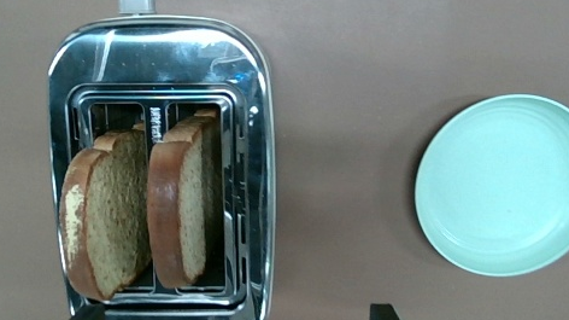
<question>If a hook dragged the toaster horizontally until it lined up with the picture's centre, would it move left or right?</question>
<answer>right</answer>
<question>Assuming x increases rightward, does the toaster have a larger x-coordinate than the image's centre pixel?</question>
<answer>no</answer>
